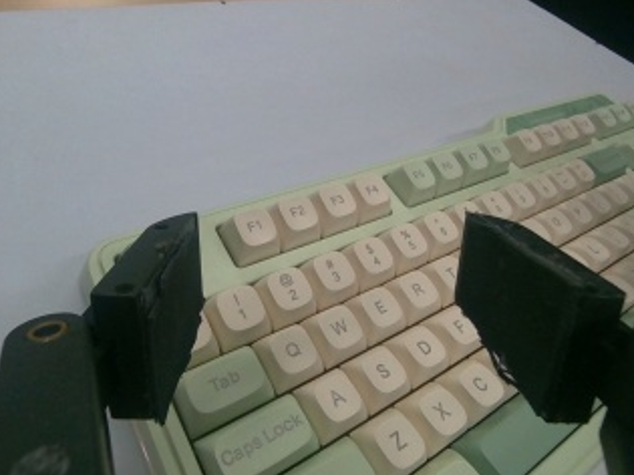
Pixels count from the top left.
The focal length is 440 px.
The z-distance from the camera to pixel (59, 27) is 27.5 cm.
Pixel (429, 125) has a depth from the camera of 30.8 cm.
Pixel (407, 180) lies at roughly 19.8 cm from the camera.
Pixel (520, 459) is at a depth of 13.9 cm.
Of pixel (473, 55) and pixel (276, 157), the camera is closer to pixel (276, 157).
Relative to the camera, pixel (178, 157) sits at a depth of 22.6 cm.
